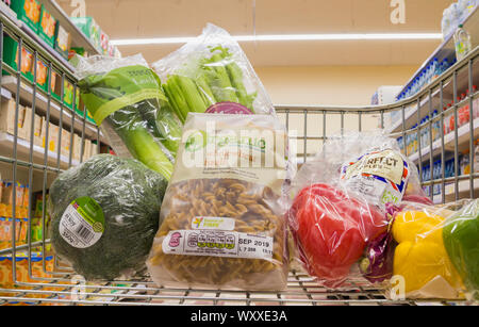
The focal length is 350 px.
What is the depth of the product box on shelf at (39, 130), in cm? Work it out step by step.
Endpoints: (40, 116), (39, 145)
Real size ≈ 20.5 cm
Apparent size = sqrt((40 - 39)^2 + (145 - 116)^2) = 29 px
Depth = focal length * real size / apparent size = 350 * 20.5 / 29 = 247.4 cm
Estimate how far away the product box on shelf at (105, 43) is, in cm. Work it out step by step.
Endpoints: (103, 31), (105, 54)
Real size ≈ 24.4 cm
Apparent size = sqrt((105 - 103)^2 + (54 - 31)^2) = 23 px
Depth = focal length * real size / apparent size = 350 * 24.4 / 23 = 371.3 cm
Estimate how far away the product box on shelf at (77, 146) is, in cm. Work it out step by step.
Endpoints: (77, 134), (76, 160)
Real size ≈ 22.2 cm
Apparent size = sqrt((77 - 76)^2 + (160 - 134)^2) = 26 px
Depth = focal length * real size / apparent size = 350 * 22.2 / 26 = 298.8 cm
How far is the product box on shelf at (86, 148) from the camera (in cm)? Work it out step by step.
Endpoints: (87, 139), (84, 160)
Real size ≈ 19.5 cm
Apparent size = sqrt((87 - 84)^2 + (160 - 139)^2) = 21 px
Depth = focal length * real size / apparent size = 350 * 19.5 / 21 = 325.0 cm
